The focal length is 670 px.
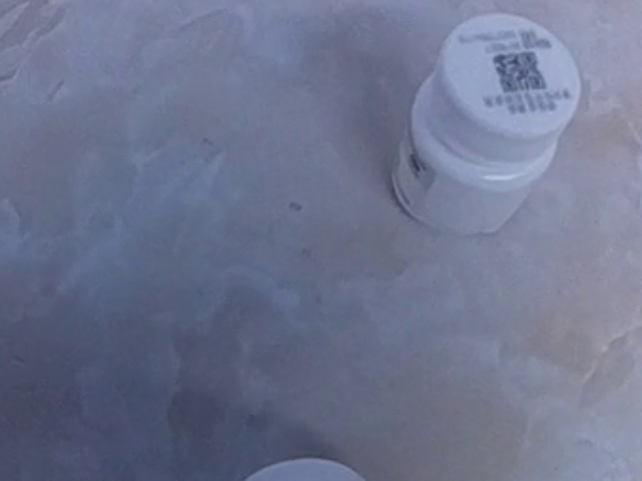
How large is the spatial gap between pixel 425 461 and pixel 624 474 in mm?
46

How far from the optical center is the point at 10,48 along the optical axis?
7.31 inches

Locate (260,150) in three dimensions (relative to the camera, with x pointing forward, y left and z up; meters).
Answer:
(0.165, 0.015, 0.022)

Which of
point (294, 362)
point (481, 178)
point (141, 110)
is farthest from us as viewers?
point (141, 110)

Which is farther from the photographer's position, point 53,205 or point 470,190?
point 53,205

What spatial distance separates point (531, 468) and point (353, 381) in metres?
0.044

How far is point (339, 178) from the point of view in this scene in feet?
0.527

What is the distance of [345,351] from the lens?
14.8cm

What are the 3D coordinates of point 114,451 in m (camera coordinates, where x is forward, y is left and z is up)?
(0.145, 0.048, -0.049)

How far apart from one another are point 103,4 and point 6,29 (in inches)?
1.32

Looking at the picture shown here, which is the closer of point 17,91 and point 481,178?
point 481,178

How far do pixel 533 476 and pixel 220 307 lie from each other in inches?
3.17

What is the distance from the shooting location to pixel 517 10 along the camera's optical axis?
17.2 cm

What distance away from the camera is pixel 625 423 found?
136 millimetres

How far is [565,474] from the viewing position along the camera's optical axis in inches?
5.29

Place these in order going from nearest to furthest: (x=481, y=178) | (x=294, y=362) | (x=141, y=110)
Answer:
(x=481, y=178) → (x=294, y=362) → (x=141, y=110)

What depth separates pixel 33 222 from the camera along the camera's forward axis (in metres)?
0.166

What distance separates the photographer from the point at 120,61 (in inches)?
7.03

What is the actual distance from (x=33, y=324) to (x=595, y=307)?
0.136m

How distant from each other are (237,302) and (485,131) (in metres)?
0.072

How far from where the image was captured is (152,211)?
163 millimetres

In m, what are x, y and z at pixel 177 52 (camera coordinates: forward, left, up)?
(0.177, 0.039, 0.052)

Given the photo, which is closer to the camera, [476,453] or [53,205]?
[476,453]
